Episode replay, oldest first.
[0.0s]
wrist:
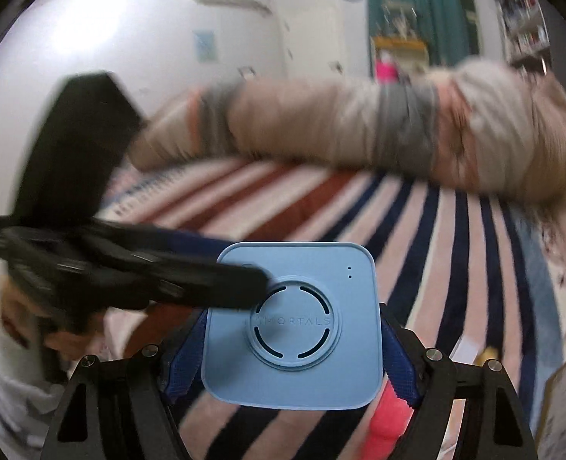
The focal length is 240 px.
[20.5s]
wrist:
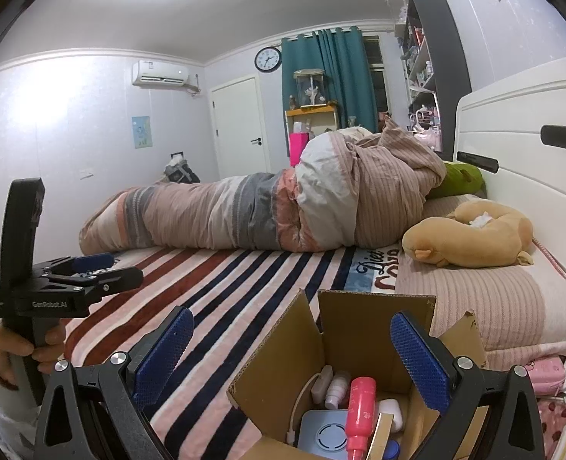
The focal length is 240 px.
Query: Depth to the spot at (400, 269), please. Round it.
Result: Roughly 21 inches from the viewpoint.
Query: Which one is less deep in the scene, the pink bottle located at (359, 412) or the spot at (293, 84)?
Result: That's the pink bottle located at (359, 412).
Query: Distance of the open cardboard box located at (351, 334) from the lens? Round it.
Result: Close to 10 inches.
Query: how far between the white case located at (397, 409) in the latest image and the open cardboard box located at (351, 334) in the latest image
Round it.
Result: Just about 5 inches.
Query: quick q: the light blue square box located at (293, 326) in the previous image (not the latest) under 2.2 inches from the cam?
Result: no
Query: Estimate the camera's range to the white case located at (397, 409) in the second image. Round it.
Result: The white case located at (397, 409) in the second image sits about 8 inches away.
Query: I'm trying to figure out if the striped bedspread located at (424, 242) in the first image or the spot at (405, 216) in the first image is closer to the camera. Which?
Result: The striped bedspread located at (424, 242) in the first image is in front.
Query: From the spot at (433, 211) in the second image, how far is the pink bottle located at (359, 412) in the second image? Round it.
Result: About 26 inches, straight-line.
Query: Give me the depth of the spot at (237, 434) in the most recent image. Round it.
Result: Looks like 9 inches.
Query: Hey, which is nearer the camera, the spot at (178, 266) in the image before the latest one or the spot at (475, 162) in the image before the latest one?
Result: The nearer one is the spot at (178, 266) in the image before the latest one.
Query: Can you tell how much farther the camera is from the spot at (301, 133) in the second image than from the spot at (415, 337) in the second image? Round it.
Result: That's about 100 inches.
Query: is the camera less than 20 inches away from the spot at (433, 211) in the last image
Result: no
